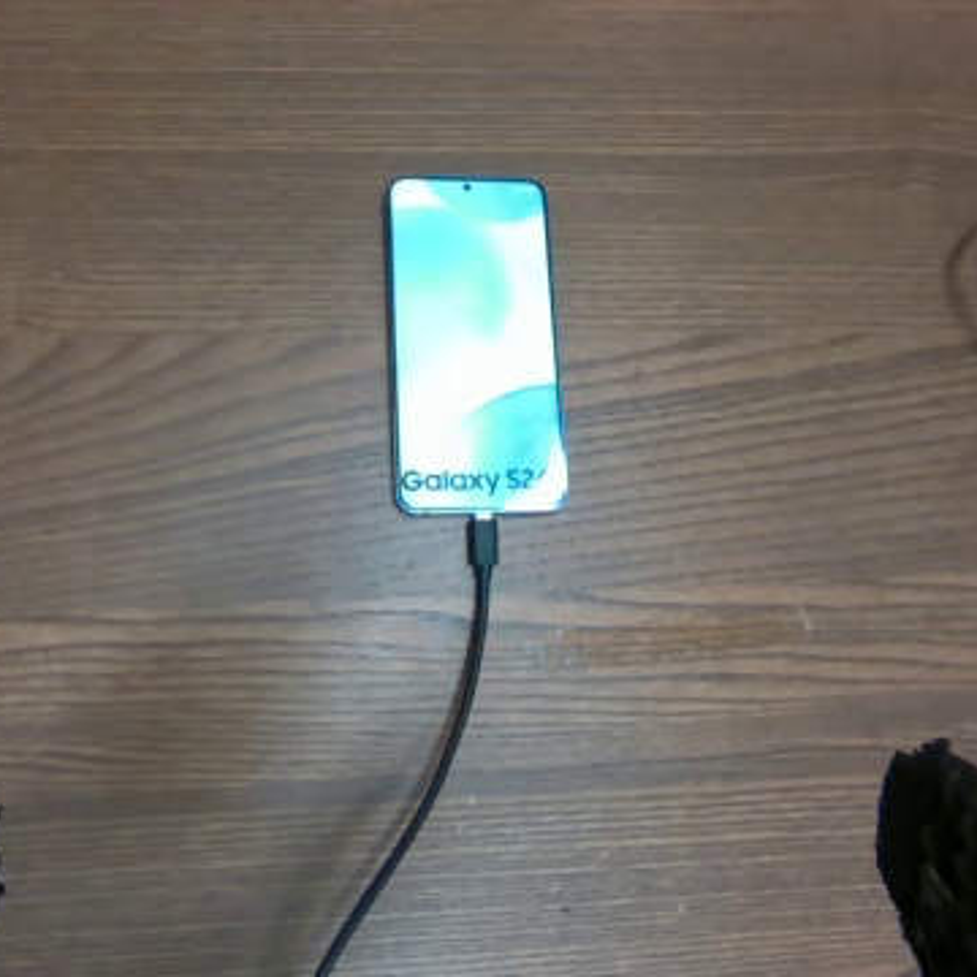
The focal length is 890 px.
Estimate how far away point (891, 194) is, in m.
0.450
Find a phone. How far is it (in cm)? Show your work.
Location: (481, 460)
Edges: (470, 178), (481, 511)
Span in the image = sqrt((481 - 470)**2 + (511 - 178)**2) = 333 px
Actual span ~ 15.8 cm
Depth = focal length * actual span / span in the image = 890 * 15.8 / 333 = 42.2 cm
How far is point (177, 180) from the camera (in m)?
0.404
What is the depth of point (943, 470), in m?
0.421
